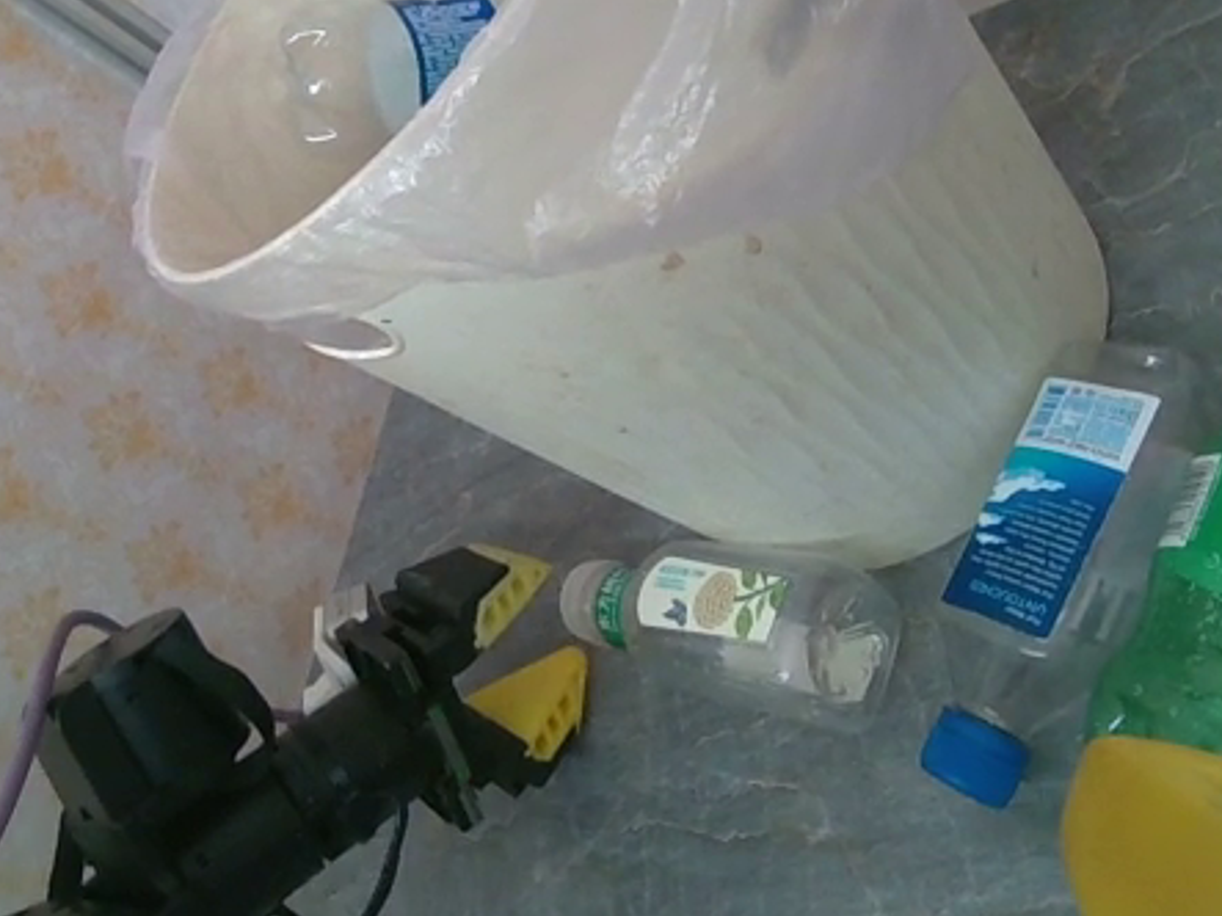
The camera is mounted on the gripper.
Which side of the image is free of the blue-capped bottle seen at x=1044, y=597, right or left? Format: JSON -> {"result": "left"}
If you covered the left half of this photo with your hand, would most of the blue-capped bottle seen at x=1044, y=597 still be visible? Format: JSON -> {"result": "yes"}
